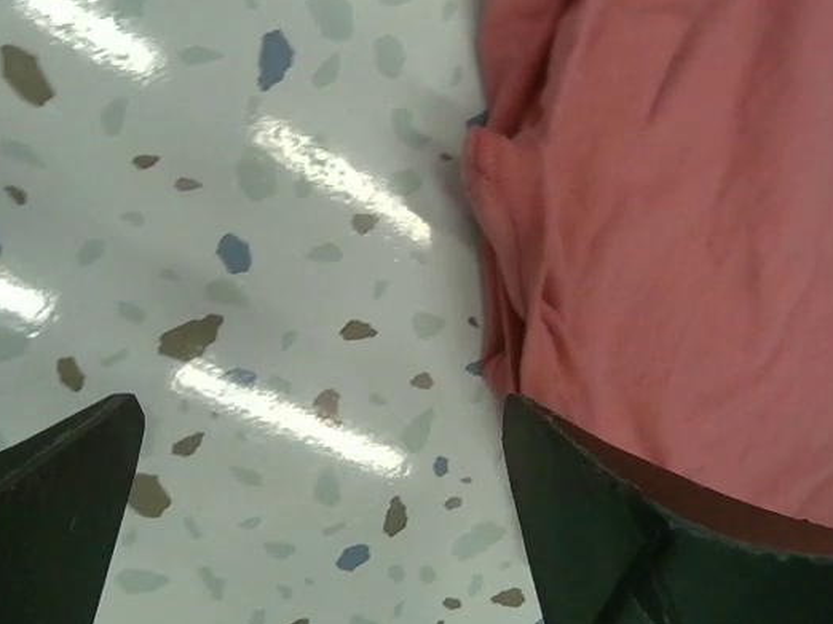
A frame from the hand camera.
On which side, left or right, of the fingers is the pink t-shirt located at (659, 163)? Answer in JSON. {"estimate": "right"}
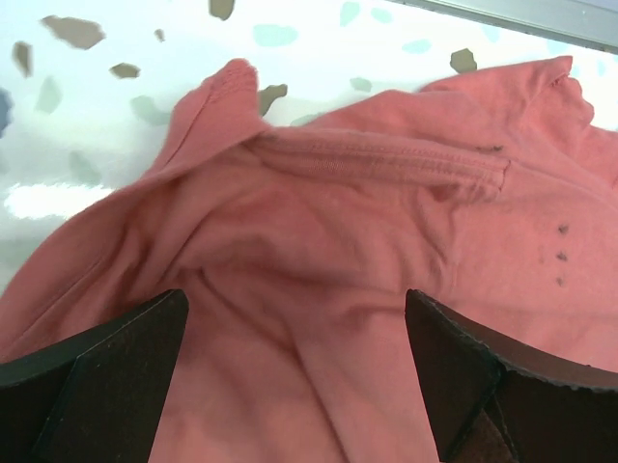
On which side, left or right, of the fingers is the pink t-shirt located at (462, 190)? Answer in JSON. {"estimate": "right"}
